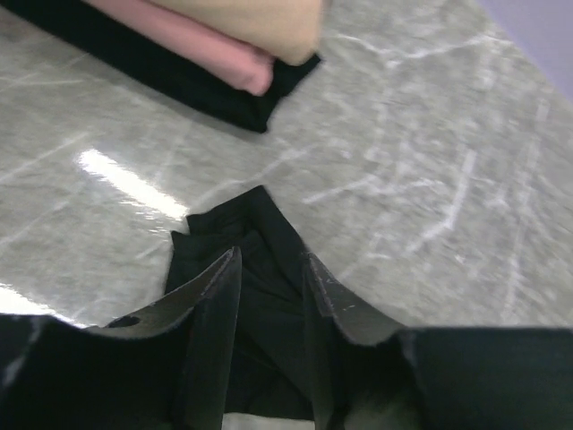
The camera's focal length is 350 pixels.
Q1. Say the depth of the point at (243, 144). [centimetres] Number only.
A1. 30.6

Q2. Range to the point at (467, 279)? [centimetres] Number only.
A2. 39.1

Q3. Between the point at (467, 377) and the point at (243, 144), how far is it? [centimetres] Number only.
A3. 29.2

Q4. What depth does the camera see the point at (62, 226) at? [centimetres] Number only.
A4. 25.3

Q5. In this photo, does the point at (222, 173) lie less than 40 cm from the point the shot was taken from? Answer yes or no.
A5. Yes

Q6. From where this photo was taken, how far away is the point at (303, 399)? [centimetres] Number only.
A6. 30.8

